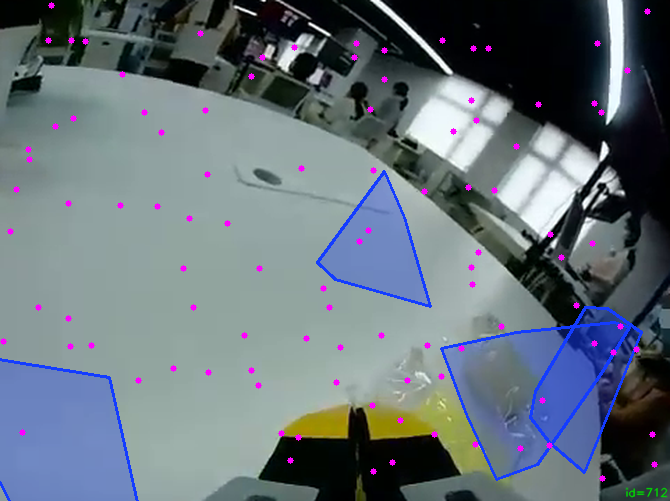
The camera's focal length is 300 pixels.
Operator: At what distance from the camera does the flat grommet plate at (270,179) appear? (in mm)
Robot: 383 mm.
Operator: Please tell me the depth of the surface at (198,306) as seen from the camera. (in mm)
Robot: 164 mm.
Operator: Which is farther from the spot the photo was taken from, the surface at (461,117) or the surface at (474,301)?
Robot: The surface at (461,117).
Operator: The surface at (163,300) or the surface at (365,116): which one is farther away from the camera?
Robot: The surface at (365,116).
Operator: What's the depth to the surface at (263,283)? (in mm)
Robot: 214 mm.
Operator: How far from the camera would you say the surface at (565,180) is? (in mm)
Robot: 3536 mm.
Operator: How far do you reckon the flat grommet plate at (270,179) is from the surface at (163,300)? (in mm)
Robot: 262 mm.
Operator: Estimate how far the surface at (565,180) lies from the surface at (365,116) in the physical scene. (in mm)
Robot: 3449 mm.
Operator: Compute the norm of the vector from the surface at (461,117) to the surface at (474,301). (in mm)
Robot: 5384 mm.
